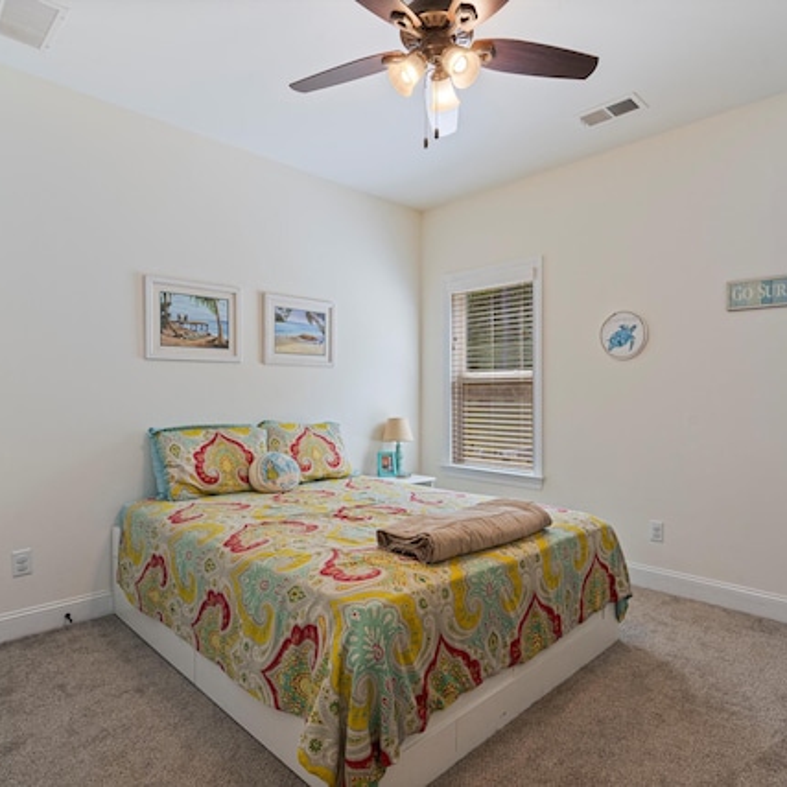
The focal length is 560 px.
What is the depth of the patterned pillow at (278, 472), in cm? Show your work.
Endpoints: (248, 472), (301, 472)
Real span ≈ 30.7 cm
Span in the image = 301 - 248 = 53 px
Depth = focal length · real span / span in the image = 560 · 30.7 / 53 = 324.4 cm
